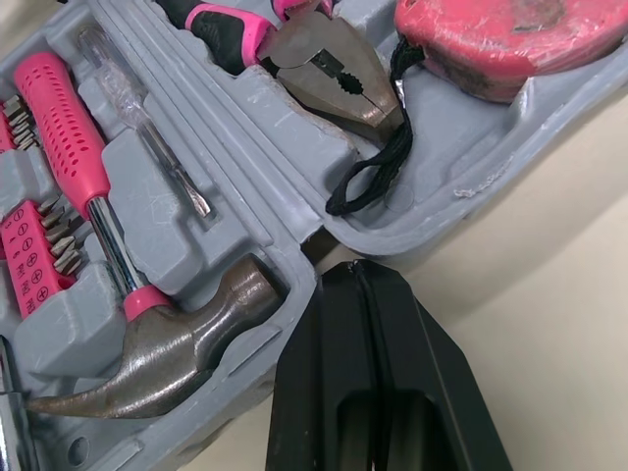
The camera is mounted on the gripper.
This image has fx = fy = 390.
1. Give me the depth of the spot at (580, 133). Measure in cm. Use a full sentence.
Seen from the camera, the spot at (580, 133) lies at a depth of 10 centimeters.
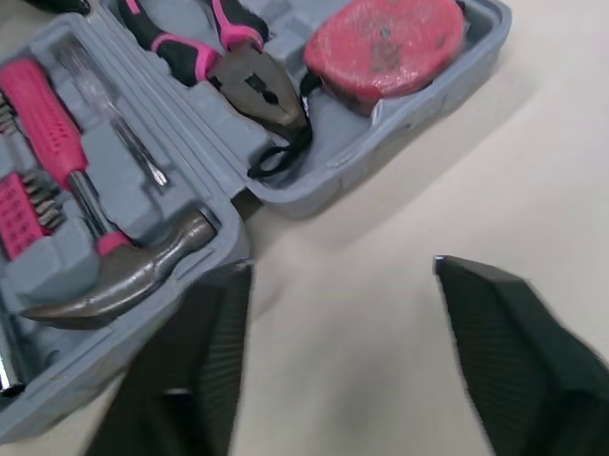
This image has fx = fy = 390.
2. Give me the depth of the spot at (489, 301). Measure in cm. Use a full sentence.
Seen from the camera, the spot at (489, 301) lies at a depth of 8 centimeters.
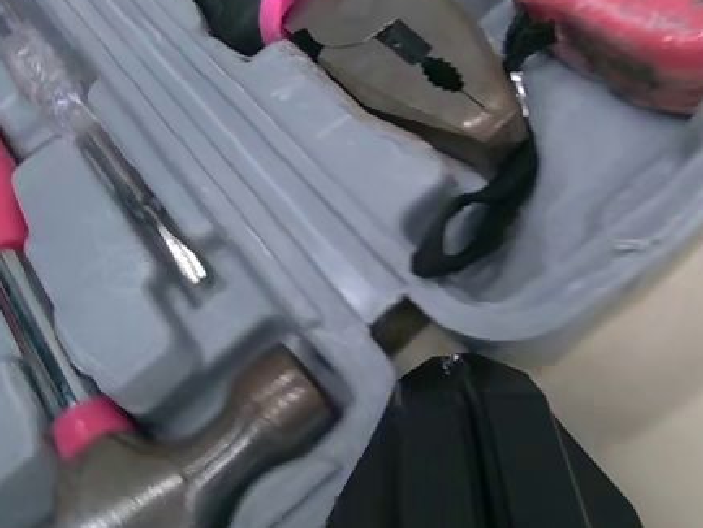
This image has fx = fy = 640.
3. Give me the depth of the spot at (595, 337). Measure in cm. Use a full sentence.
Seen from the camera, the spot at (595, 337) lies at a depth of 10 centimeters.
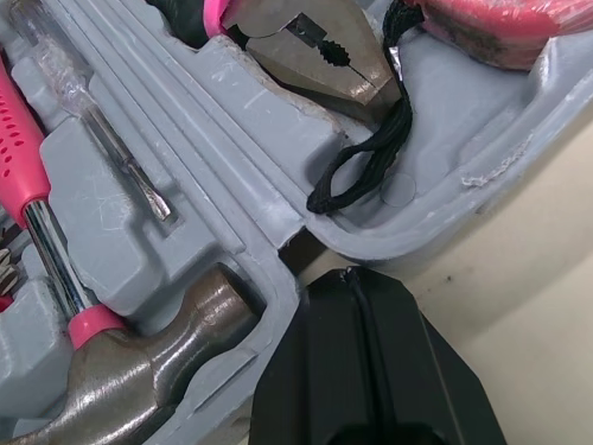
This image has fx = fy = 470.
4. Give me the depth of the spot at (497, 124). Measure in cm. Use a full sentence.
Seen from the camera, the spot at (497, 124) lies at a depth of 10 centimeters.
